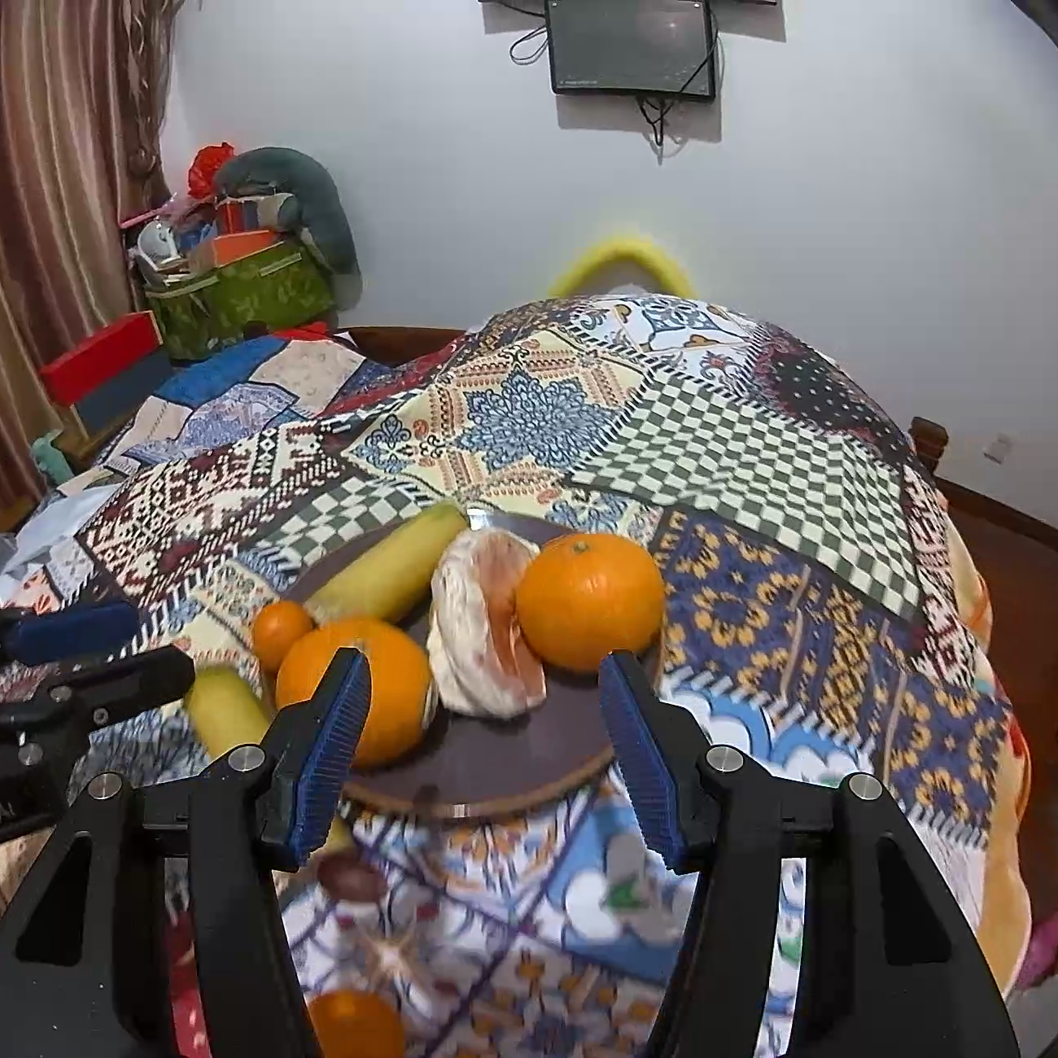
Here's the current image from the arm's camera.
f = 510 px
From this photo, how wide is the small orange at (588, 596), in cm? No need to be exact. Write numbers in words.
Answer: Six centimetres
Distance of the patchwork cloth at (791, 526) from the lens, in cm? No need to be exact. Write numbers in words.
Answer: Twenty-eight centimetres
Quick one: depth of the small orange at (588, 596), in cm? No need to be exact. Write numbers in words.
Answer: Twenty centimetres
